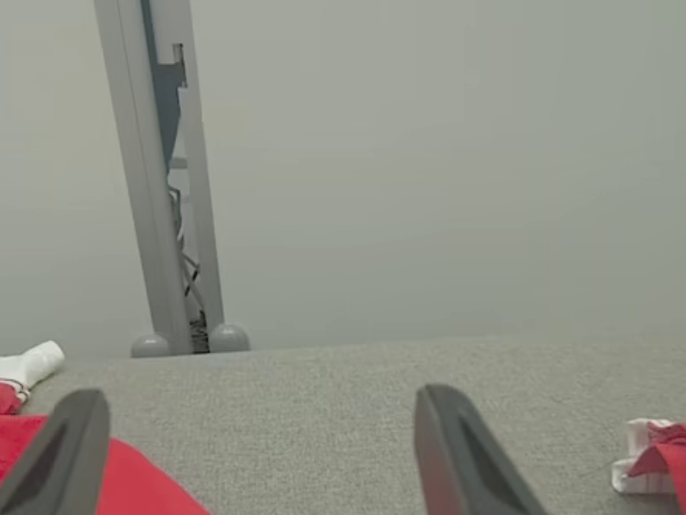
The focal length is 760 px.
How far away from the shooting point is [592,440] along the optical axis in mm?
336

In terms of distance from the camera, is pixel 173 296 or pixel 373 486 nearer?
pixel 373 486

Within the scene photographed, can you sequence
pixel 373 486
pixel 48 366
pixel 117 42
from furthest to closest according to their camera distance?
pixel 117 42
pixel 48 366
pixel 373 486

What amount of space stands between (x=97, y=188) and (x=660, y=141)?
19.12 inches

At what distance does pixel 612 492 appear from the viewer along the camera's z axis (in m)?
0.302

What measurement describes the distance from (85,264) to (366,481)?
17.95 inches

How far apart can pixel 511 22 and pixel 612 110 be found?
0.116 metres

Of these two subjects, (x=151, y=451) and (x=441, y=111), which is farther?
(x=441, y=111)

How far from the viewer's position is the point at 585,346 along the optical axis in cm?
42.7

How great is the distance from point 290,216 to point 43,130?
0.226 metres

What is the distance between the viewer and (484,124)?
0.679m

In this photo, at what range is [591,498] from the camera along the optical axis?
298 mm

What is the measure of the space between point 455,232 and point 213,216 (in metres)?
0.219

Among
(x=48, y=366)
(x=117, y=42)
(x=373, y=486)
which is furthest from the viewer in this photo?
(x=117, y=42)

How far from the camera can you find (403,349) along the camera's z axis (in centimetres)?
43.5

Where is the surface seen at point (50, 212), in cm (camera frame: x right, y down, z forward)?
(-26.1, -4.1, 65.9)

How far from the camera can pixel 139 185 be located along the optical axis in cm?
66.7

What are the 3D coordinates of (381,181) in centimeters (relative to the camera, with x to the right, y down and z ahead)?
(3.1, -6.6, 69.0)

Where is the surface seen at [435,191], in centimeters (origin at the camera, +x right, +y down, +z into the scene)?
(7.9, -5.6, 69.7)

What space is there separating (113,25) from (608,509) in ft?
1.703

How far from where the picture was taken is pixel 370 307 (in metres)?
0.732

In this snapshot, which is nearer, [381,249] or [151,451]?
[151,451]

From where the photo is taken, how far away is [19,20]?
1.990 feet
